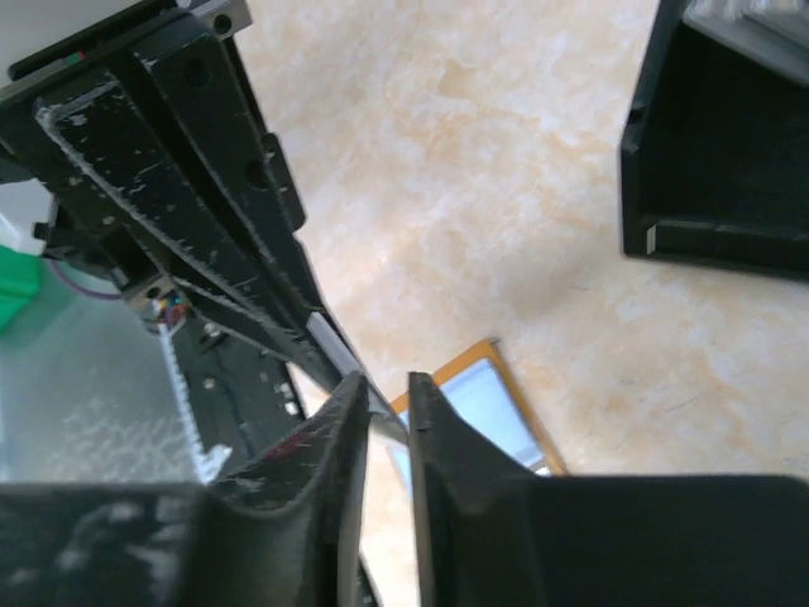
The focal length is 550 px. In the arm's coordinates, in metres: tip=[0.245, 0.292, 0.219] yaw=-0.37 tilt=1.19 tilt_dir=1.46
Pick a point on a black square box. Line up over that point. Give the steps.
Black square box: at (779, 239)
Where the gripper would land: (583, 416)
Offset right in the image ≈ 0.105 m
Offset up in the image ≈ 0.072 m
Image right, in the arm's axes = (cos(yaw), sin(yaw)) = (cos(-0.37), sin(-0.37)) = (0.932, -0.362)
Image up, in the arm's axes = (-sin(yaw), cos(yaw)) = (0.362, 0.932)
Move = offset right × image right + offset up × image up = 0.105 × (0.932, -0.362) + 0.072 × (0.362, 0.932) = (0.124, 0.029) m
New position = tip + move = (0.245, 0.292) + (0.124, 0.029) = (0.369, 0.321) m
Distance to move = √(0.124² + 0.029²) = 0.127 m
Lined up already (within 0.02 m)? 0.127 ≥ 0.02, so no
